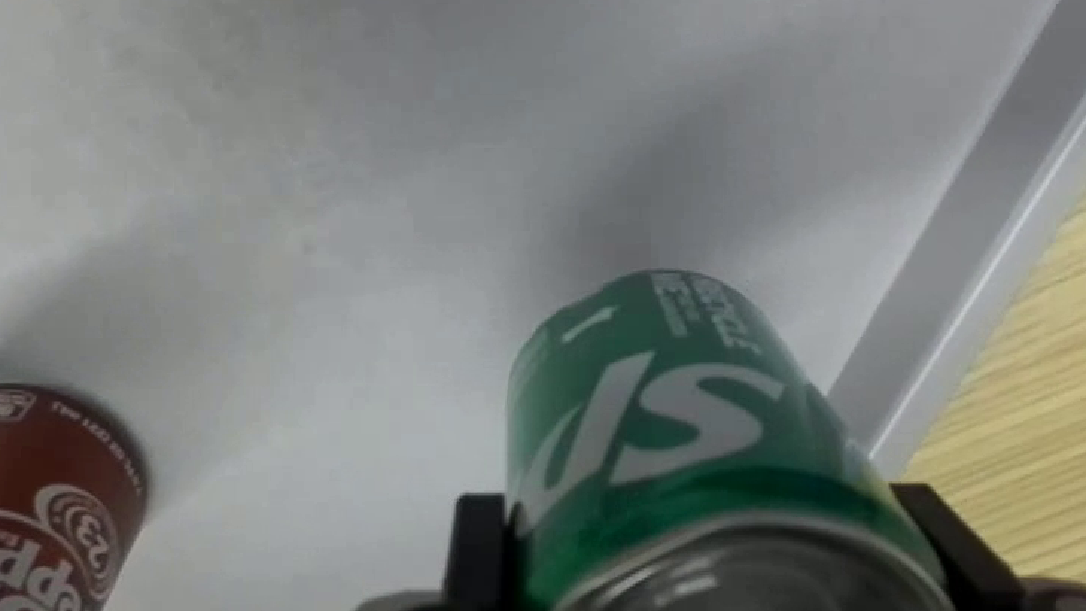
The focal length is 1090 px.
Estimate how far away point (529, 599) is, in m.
0.14
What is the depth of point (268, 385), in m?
0.27
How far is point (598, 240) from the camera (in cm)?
25.3
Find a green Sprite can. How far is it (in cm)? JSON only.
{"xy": [732, 599], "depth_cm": 13.2}
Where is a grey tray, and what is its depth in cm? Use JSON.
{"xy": [209, 160], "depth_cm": 24.2}
